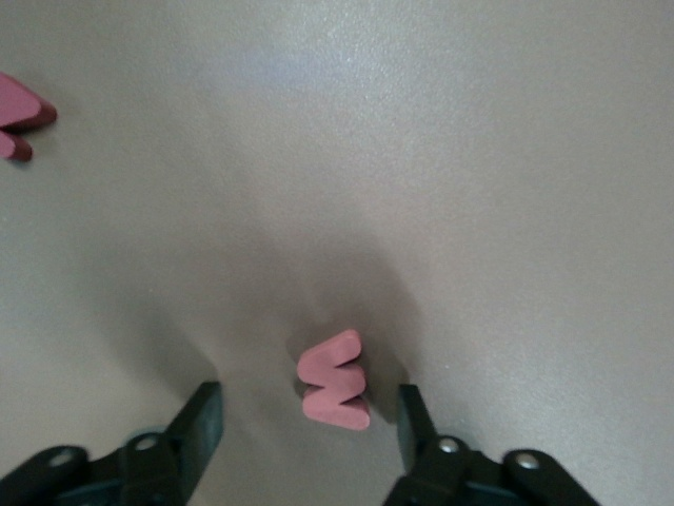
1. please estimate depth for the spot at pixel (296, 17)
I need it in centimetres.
13.9 centimetres
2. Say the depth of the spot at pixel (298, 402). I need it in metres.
0.156 metres
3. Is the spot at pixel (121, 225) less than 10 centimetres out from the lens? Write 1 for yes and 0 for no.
0
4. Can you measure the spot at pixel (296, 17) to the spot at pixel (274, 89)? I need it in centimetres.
2.5 centimetres
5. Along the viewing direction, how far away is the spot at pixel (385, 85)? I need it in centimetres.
14.2 centimetres
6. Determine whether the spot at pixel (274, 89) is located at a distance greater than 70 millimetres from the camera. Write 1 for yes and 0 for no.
1
